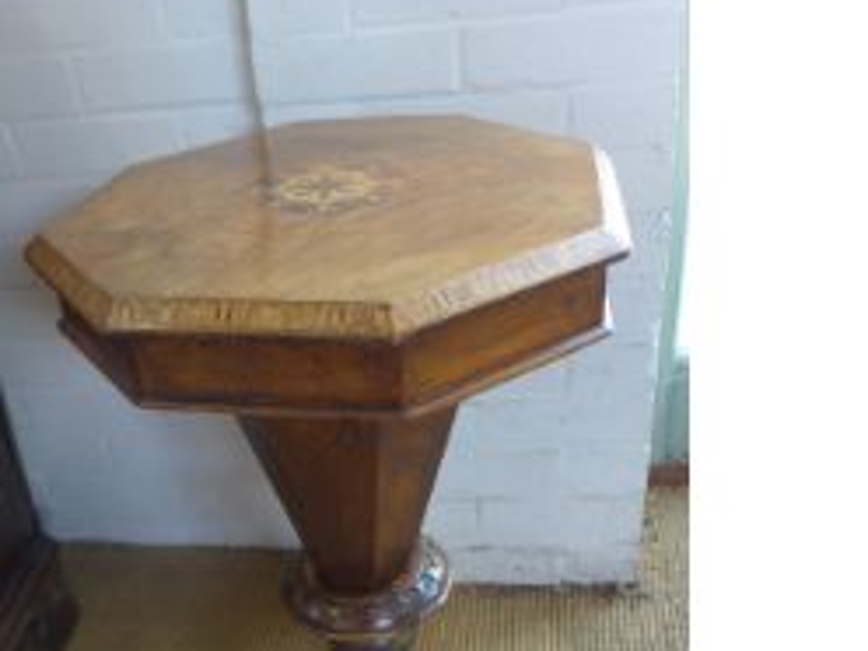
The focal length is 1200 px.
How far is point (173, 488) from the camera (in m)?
1.47
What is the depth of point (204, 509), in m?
1.48
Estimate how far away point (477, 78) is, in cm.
108.8
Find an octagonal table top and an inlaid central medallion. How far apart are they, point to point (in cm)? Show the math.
Octagonal table top: at (334, 229), depth ≈ 79.6 cm
Inlaid central medallion: at (323, 190), depth ≈ 86.6 cm
Offset across the image ≈ 3.8 cm
Depth offset = 86.6 - 79.6 = 7.0 cm
Total distance = sqrt(offset across the image^2 + depth offset^2) = sqrt(3.8^2 + 7.0^2) = 8.0 cm
